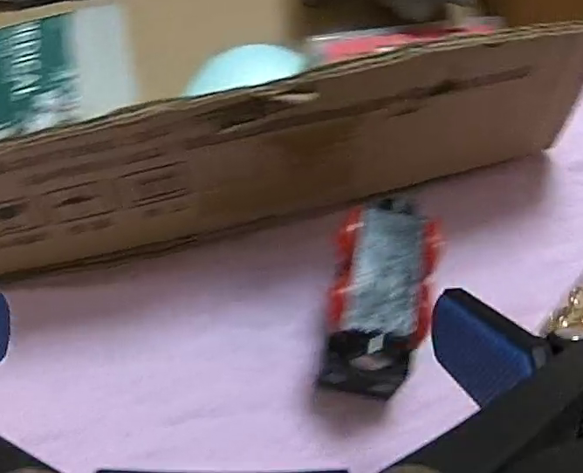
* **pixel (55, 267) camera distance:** 22.5 cm.
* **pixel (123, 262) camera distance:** 23.0 cm.
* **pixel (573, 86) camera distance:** 21.8 cm.
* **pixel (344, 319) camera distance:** 18.0 cm.
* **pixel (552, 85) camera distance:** 21.3 cm.
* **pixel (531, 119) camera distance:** 22.8 cm.
